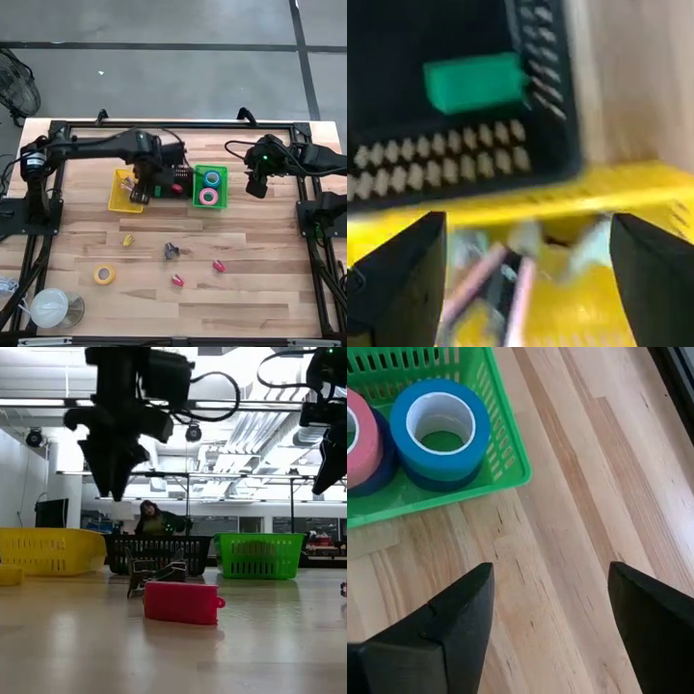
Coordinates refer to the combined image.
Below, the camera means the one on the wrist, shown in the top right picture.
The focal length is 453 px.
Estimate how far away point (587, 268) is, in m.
0.230
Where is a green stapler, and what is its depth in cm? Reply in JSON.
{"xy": [475, 85], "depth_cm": 17.8}
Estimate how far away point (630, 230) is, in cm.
9.4
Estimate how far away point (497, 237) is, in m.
0.207
